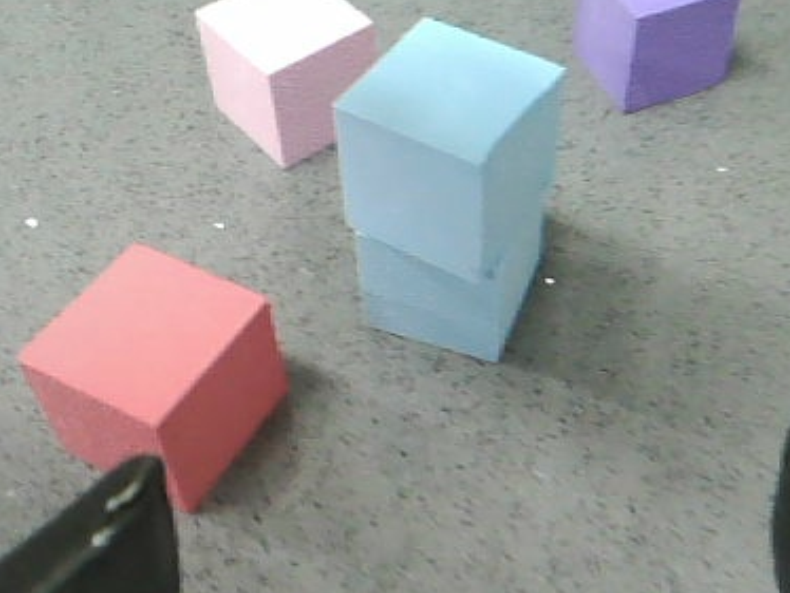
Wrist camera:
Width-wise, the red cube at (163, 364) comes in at 3.2 in.
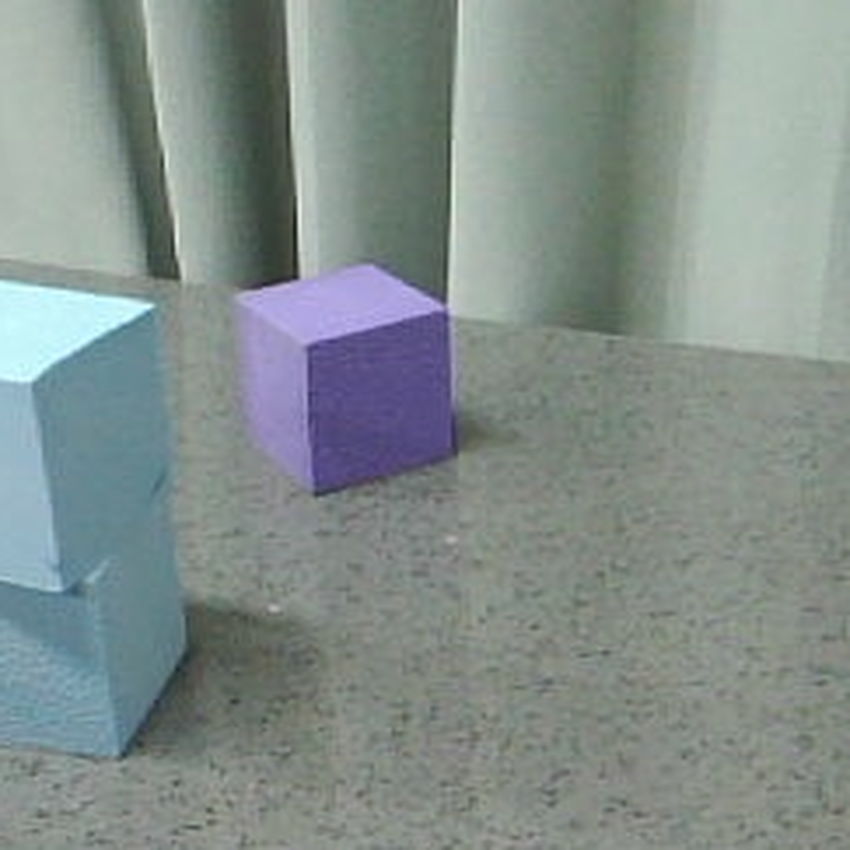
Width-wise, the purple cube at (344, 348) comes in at 3.1 in.
